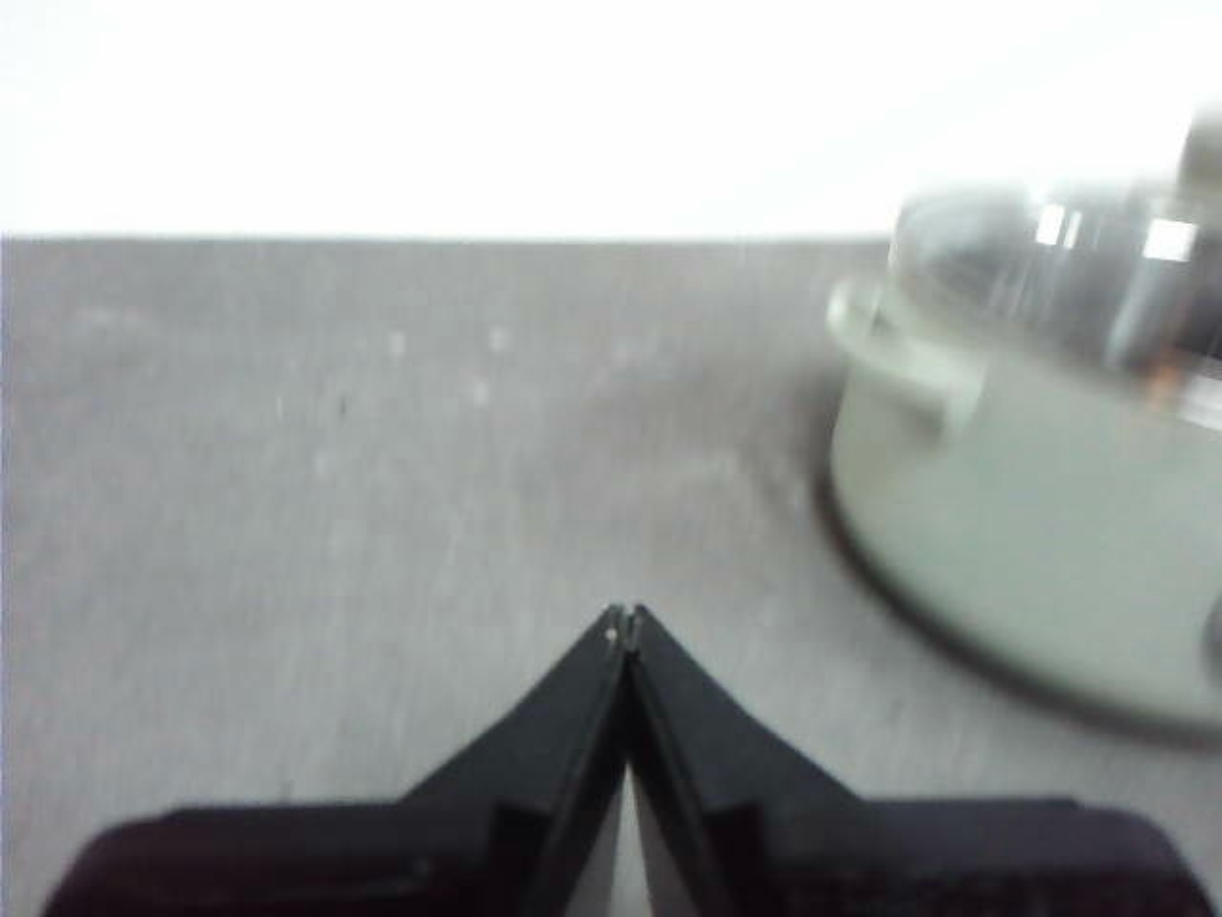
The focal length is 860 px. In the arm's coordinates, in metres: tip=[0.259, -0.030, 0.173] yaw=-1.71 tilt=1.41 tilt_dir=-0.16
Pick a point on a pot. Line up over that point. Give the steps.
Pot: pixel (1032, 516)
Spot straight below the gripper: below the picture
Offset right in the picture ~ 0.147 m
Offset up in the picture ~ 0.149 m
Picture right, in the arm's axes = (cos(yaw), sin(yaw)) = (cos(-1.71), sin(-1.71)) = (-0.139, -0.990)
Picture up, in the arm's axes = (-sin(yaw), cos(yaw)) = (0.990, -0.139)
Move = offset right * picture right + offset up * picture up = 0.147 * (-0.139, -0.990) + 0.149 * (0.990, -0.139) = (0.127, -0.166) m
Target = tip + move = (0.259, -0.030) + (0.127, -0.166) = (0.386, -0.196) m
Length of the move = sqrt(0.127**2 + (-0.166)**2) = 0.209 m
Lined up before the move (within 0.02 m)? 0.209 >= 0.02, so no
